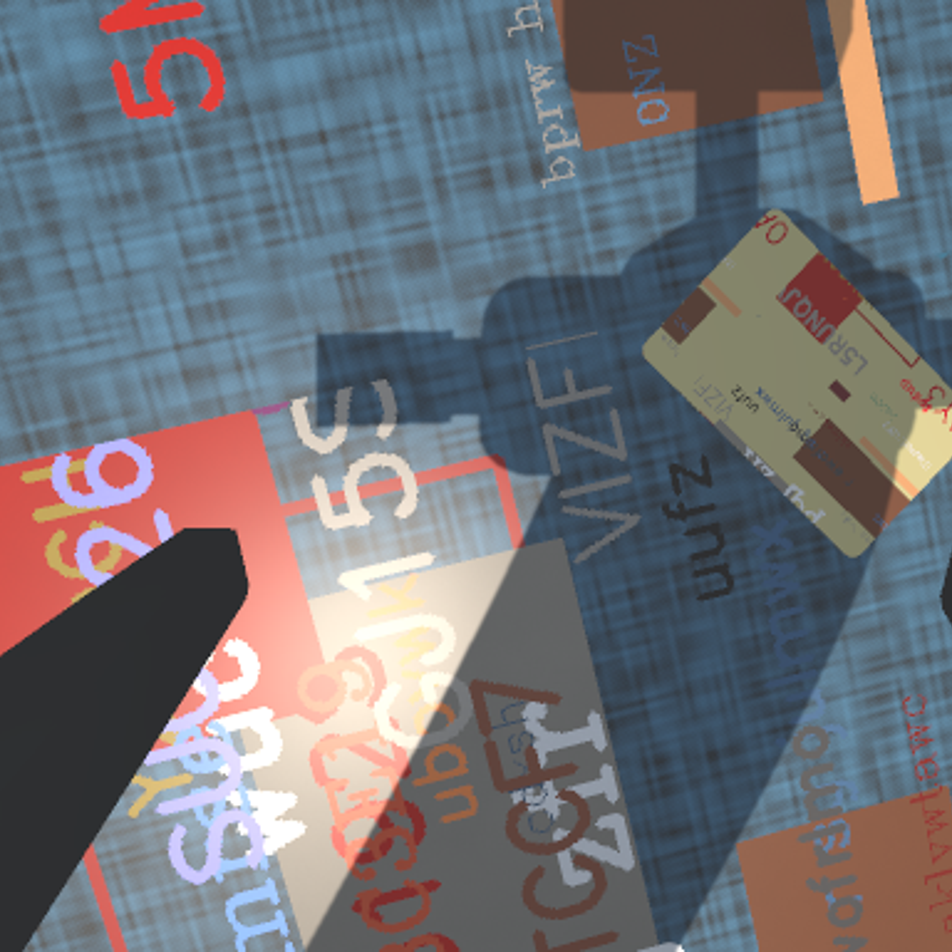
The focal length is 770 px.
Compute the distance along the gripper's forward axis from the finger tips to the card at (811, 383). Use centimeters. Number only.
10.3
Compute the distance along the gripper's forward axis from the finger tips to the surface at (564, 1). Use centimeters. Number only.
13.2
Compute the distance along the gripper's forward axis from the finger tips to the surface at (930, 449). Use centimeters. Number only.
10.0
